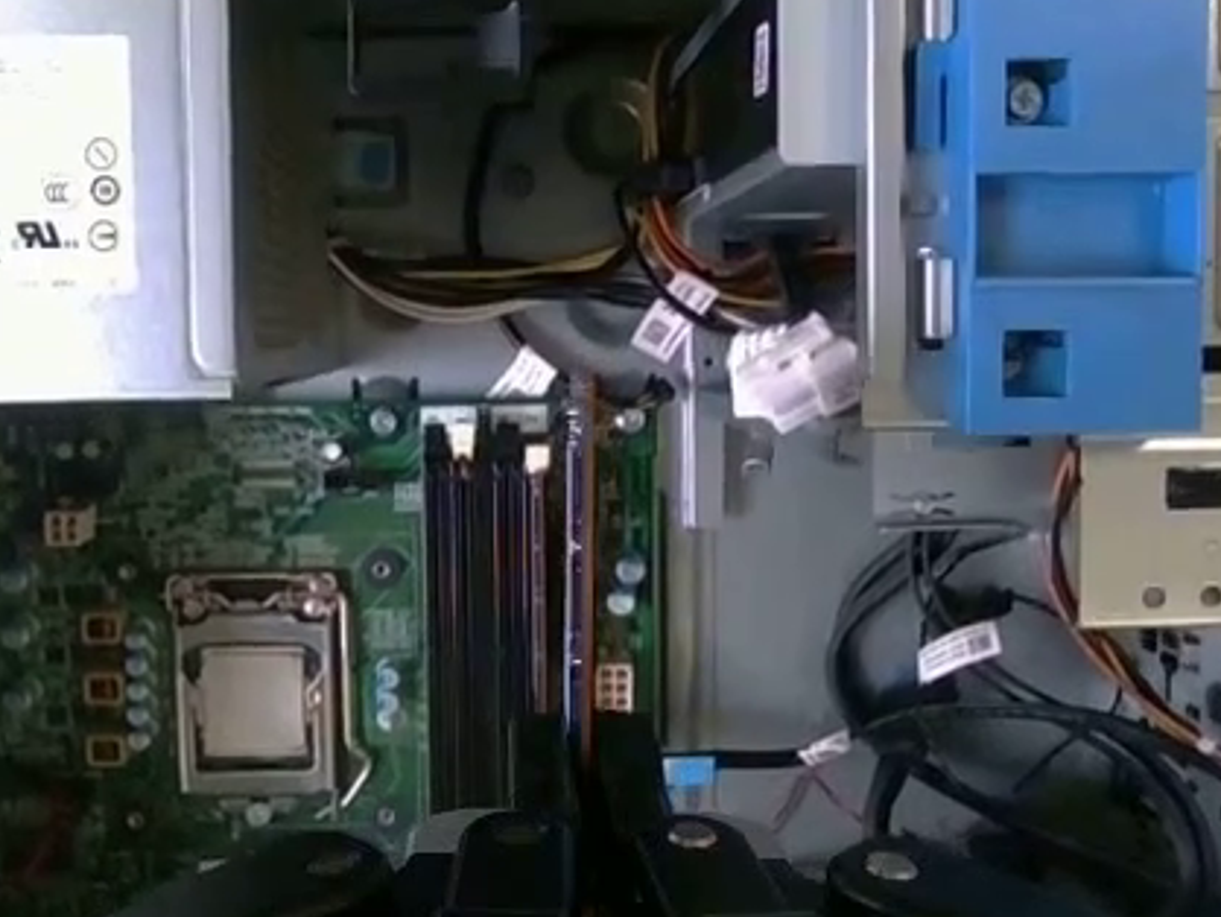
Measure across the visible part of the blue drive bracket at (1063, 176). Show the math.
Physical size ~ 4.4 cm
Opposite edges: (916, 174), (1205, 179)
Size in the image = sqrt((1205 - 916)**2 + (179 - 174)**2) = 289 px
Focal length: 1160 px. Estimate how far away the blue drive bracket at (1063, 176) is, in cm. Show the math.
Depth = focal length * physical size / size in the image = 1160 * 4.4 / 289 = 17.7 cm
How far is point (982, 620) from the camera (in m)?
0.351
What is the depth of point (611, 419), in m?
0.339
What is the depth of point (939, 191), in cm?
19.1
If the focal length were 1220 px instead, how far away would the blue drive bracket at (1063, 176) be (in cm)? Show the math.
Depth = focal length * physical size / size in the image = 1220 * 4.4 / 289 = 18.6 cm
